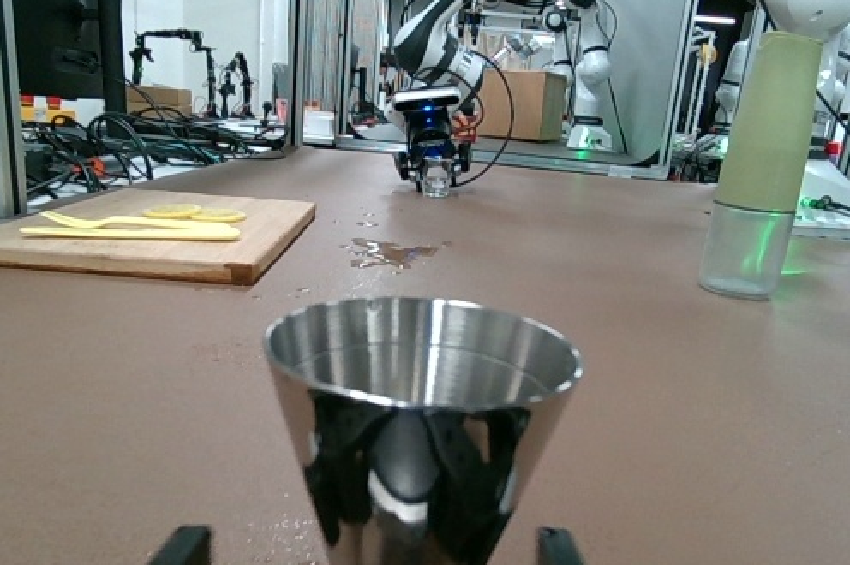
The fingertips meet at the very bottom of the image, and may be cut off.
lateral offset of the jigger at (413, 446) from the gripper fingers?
1.0 centimeters right

